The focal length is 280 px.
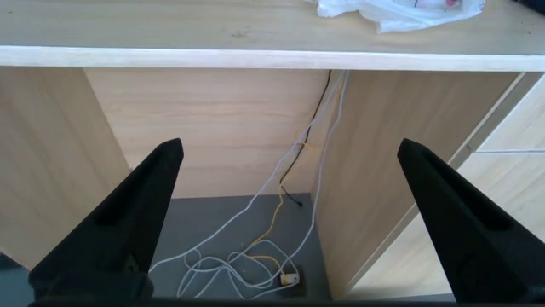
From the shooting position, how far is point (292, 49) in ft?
0.924

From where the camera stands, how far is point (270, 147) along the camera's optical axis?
104.2 centimetres

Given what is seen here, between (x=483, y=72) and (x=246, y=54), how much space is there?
32.8 centimetres

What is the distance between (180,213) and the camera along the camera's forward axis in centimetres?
115.7

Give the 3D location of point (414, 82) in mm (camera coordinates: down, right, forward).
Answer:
(-146, 273, 520)

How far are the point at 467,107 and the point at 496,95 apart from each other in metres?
0.045

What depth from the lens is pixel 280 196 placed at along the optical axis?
123.9 centimetres

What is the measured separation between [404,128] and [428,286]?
0.580 metres

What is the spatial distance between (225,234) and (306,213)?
0.352 m

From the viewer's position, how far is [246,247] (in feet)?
3.605

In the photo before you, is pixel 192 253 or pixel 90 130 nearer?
pixel 90 130

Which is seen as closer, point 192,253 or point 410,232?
point 410,232

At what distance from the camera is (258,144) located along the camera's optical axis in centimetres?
102.2

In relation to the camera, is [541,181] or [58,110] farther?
[58,110]

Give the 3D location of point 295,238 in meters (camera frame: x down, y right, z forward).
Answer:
(0.317, 0.110, 1.134)

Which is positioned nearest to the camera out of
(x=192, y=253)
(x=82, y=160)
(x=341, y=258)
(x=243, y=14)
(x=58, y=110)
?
(x=243, y=14)

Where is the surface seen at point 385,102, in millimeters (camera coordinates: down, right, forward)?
(-127, 260, 619)

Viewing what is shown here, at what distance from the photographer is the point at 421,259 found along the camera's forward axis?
2.267 feet

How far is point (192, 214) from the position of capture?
116.0 centimetres

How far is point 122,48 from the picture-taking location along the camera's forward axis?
0.854ft

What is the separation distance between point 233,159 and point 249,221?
0.273 meters

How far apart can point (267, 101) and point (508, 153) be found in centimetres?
62.1

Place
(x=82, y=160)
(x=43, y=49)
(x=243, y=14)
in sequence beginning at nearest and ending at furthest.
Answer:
(x=43, y=49), (x=243, y=14), (x=82, y=160)
